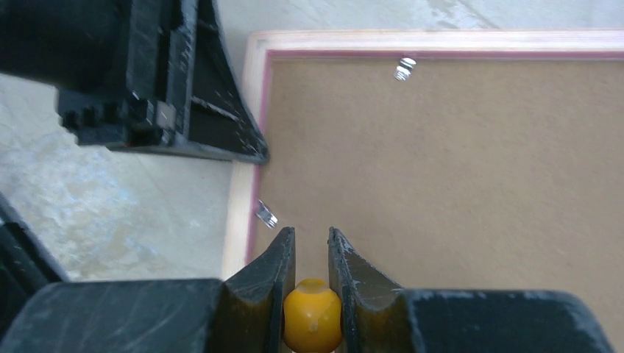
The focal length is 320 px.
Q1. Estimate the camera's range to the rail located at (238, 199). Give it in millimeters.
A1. 212 mm

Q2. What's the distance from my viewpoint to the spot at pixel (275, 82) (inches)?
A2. 8.9 in

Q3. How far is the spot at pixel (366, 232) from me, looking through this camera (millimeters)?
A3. 204 mm

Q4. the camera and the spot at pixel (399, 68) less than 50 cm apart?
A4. Yes

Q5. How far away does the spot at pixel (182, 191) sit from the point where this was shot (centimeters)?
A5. 23.5 cm

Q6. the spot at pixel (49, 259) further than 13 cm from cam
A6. Yes

